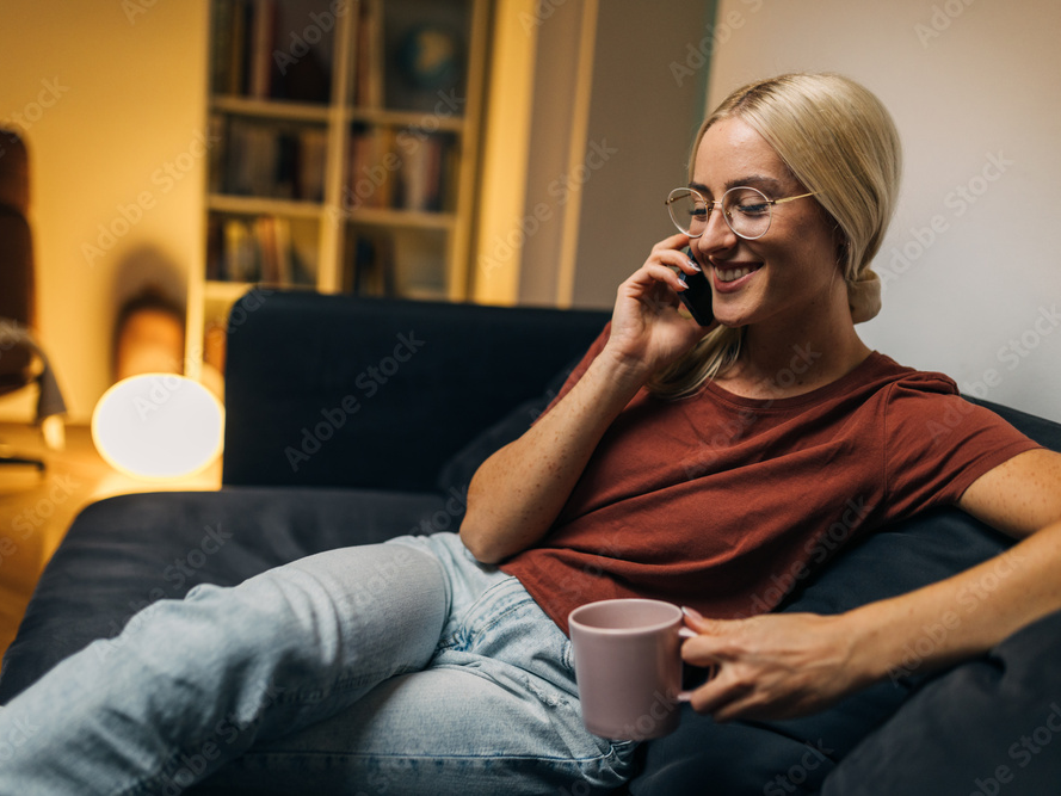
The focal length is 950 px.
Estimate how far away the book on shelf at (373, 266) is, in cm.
352.9
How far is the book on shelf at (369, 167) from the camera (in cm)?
345.5
